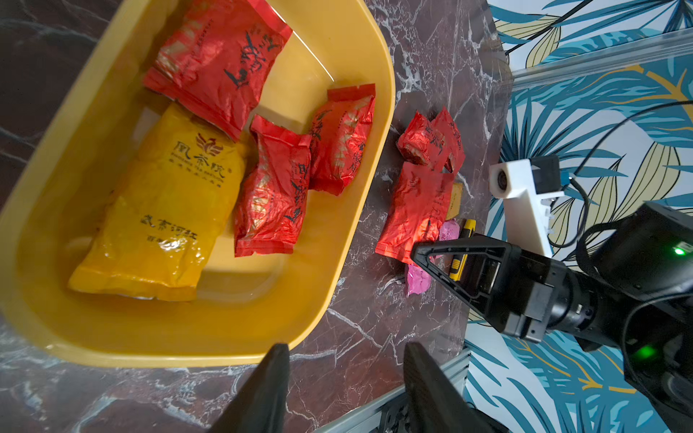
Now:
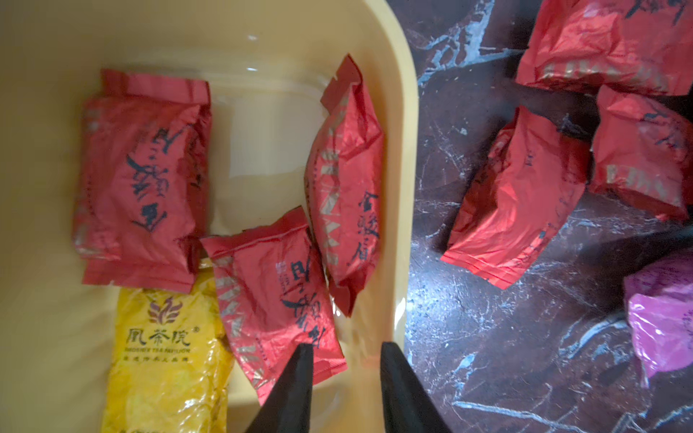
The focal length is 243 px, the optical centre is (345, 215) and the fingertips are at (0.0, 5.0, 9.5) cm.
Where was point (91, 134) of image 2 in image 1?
out of view
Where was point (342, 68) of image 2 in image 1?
[367, 86]
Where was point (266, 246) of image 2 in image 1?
[286, 145]
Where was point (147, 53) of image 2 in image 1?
out of view
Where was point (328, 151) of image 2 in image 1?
[352, 115]
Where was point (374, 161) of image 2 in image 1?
[366, 132]
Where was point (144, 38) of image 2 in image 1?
out of view
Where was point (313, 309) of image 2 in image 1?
[302, 196]
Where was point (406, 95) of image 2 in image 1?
[389, 116]
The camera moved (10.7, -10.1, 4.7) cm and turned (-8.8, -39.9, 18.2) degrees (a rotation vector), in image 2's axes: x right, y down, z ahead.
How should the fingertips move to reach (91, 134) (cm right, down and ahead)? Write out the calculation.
Match in image 1: out of view, so can't triangulate
Depth by eye ~ 11.0 cm
Right of the camera ~ -11.5 cm
Down from the camera ~ -3.5 cm
From the fingertips = (right, down, depth) - fingertips = (-11.5, -3.5, 11.0) - (0.0, 5.0, 9.5) = (-11.5, -8.5, 1.5) cm
Between the fingers? no
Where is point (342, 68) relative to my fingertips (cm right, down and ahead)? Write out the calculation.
Match in image 1: (367, 86)
Lens distortion: small
Without the rotation = (367, 86) rotated by (8.8, 39.9, -18.2) degrees = (520, -57)
Shift in x = 520 - 342 = 178 px
Pixels from centre = 520 - 345 = 175 px
Depth = (focal length * move right - pixels from centre * move ahead) / shift = (243 * 10.7 - 175 * 4.7) / 178 = (2600.1 - 822.5) / 178 = 1777.6 / 178 = 10.0 cm
Right of the camera ~ -0.1 cm
Down from the camera ~ -5.7 cm
From the fingertips = (right, down, depth) - fingertips = (-0.1, -5.7, 10.0) - (0.0, 5.0, 9.5) = (-0.1, -10.7, 0.5) cm
Between the fingers? no
